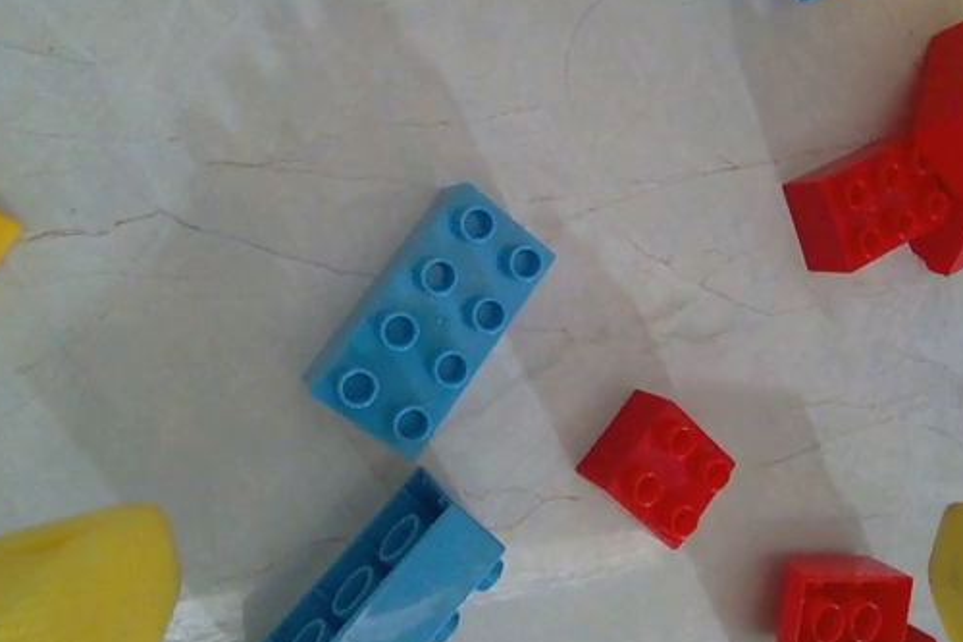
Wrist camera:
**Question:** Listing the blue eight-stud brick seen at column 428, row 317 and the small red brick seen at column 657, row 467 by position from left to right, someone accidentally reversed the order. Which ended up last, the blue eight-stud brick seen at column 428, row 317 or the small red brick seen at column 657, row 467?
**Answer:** the blue eight-stud brick

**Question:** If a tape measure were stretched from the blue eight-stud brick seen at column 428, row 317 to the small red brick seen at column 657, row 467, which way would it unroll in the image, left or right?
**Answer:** right

